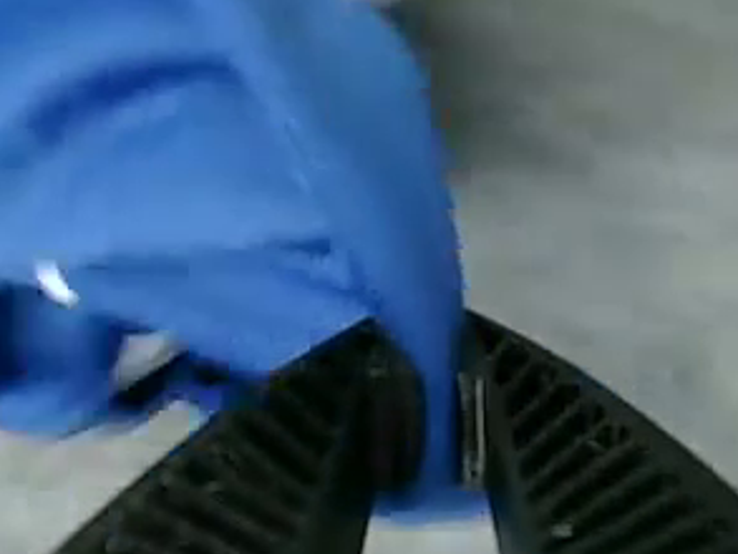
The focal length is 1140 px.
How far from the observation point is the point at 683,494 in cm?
9.8

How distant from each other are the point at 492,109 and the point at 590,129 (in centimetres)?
2.0

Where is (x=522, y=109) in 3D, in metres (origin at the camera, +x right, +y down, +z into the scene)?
(0.030, -0.032, 0.220)

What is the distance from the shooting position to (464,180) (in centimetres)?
22.6

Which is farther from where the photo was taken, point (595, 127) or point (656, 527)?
point (595, 127)

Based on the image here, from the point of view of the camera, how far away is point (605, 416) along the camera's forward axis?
0.364ft

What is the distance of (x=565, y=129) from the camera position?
21.9 centimetres

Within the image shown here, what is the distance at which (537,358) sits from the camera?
0.123m

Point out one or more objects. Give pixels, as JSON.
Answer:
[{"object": "blue shirt", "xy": [36, 69]}]

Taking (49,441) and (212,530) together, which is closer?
(212,530)

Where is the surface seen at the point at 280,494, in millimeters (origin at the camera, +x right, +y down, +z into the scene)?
(-8, 19, 104)

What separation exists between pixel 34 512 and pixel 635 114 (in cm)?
15.6

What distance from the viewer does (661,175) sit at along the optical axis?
21.9cm

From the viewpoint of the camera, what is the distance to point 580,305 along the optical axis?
0.229m

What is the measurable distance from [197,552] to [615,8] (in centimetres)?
14.8

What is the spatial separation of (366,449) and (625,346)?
120 millimetres

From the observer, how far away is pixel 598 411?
113 mm

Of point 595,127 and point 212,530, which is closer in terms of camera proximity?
point 212,530
